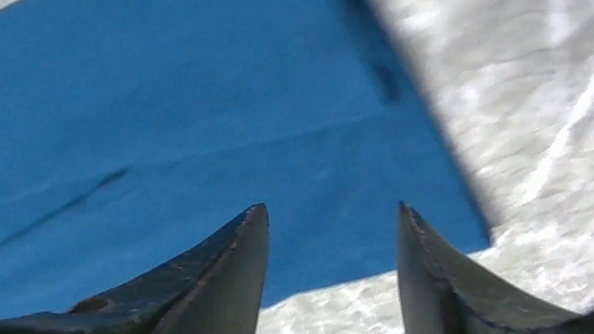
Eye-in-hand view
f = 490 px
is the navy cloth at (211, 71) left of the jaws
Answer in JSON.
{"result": true}
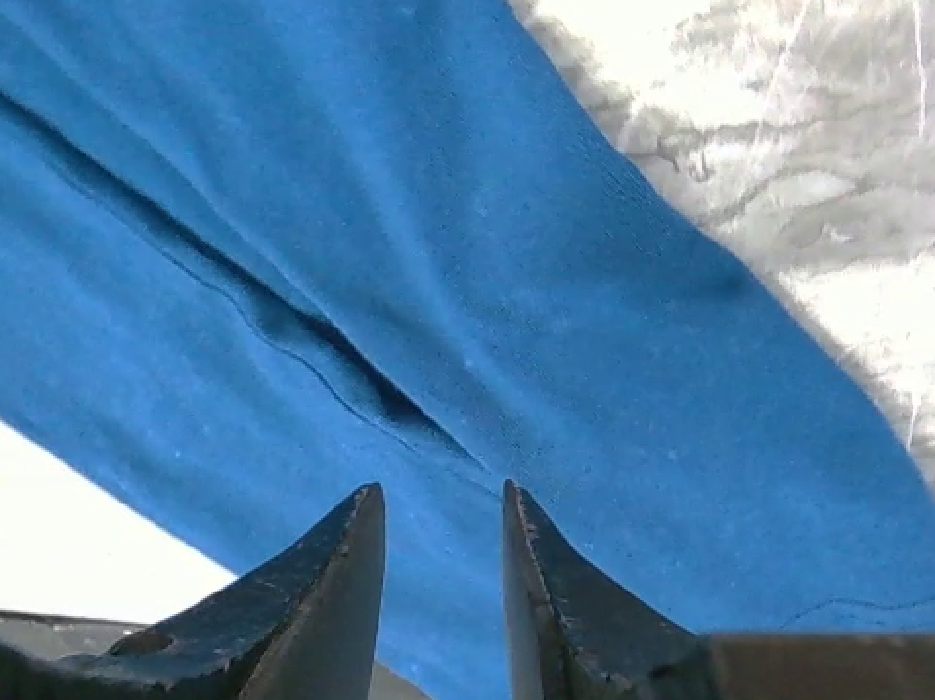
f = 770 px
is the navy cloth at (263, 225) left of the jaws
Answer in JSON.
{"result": true}
